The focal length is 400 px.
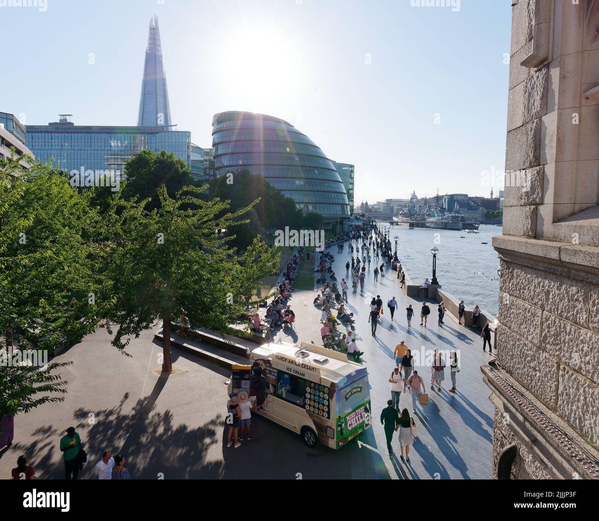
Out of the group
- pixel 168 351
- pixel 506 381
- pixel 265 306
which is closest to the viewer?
pixel 506 381

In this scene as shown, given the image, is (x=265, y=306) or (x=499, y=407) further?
(x=265, y=306)

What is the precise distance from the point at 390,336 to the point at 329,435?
10.3m

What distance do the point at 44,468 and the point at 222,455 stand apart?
3.63 meters

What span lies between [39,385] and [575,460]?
14.3 metres

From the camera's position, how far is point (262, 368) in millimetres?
10172

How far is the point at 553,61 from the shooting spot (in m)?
4.01

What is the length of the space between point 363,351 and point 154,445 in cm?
915

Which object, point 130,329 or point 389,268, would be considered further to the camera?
point 389,268

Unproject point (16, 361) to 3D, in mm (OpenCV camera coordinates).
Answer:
(-5548, 1976, 7875)

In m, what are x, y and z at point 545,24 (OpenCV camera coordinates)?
(2.51, -2.40, 4.08)

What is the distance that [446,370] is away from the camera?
1391 cm

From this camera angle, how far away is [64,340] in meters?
10.1

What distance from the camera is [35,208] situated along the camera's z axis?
43.9 feet

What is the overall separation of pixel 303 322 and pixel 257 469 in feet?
42.0

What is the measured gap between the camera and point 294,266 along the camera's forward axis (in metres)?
37.9

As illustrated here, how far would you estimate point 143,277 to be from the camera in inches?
473

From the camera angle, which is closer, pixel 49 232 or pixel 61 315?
pixel 61 315

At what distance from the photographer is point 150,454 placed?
8.88m

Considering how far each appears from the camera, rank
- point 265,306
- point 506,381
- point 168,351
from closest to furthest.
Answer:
point 506,381 → point 168,351 → point 265,306

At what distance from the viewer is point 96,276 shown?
1254cm

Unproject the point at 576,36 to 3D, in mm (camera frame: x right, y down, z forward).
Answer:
(2663, -2153, 3861)

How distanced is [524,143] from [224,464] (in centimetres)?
805
